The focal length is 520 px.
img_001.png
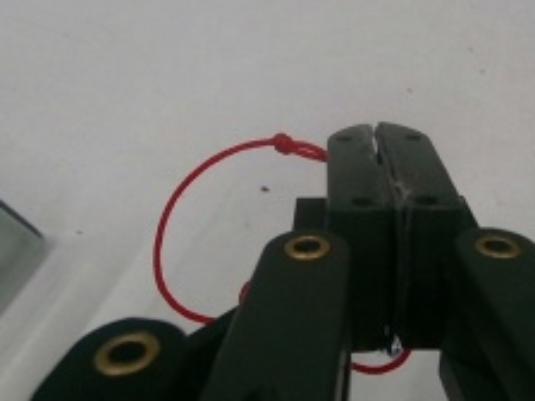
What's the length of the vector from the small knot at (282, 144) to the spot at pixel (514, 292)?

11.7 centimetres

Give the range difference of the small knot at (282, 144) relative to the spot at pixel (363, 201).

8.4 centimetres

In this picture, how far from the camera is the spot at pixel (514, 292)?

6.5 centimetres

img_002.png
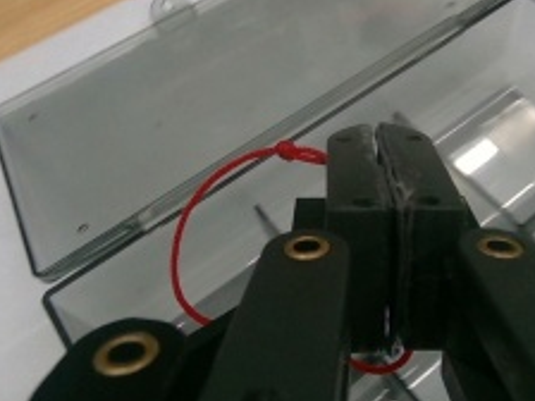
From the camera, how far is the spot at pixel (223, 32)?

24.7 centimetres

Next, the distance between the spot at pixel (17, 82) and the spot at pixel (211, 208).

14.4 centimetres

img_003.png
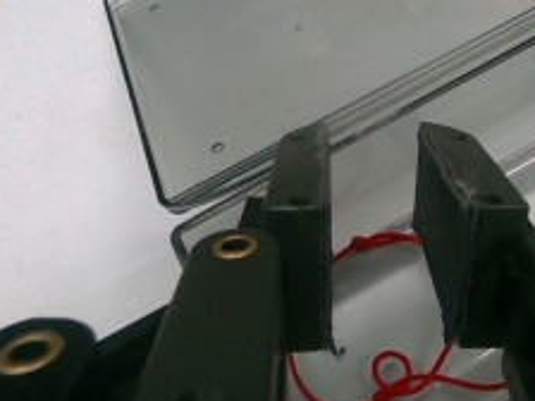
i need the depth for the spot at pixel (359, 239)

13.6 centimetres

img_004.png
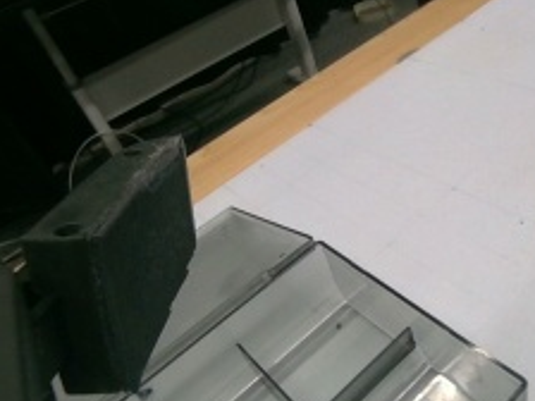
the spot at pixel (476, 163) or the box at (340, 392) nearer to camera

the box at (340, 392)

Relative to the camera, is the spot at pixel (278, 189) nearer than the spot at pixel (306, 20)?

yep

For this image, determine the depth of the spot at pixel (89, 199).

8.7 centimetres

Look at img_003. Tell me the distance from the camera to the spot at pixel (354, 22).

17.3 centimetres

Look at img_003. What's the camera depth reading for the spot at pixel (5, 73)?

20.3 centimetres

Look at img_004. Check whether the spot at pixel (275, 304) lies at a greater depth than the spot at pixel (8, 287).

yep

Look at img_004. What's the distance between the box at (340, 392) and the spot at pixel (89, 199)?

17.4 centimetres

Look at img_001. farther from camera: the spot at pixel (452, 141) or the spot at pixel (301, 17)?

the spot at pixel (301, 17)

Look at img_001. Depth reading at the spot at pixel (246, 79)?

19.1 centimetres

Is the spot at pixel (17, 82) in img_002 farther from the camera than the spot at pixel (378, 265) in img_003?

yep

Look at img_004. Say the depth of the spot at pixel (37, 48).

151.3 centimetres

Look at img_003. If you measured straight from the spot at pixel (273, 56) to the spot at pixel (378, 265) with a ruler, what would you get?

8.2 centimetres

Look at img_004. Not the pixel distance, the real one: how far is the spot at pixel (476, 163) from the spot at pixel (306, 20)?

200.5 centimetres

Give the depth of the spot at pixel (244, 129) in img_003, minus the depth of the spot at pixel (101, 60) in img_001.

-4.4 centimetres

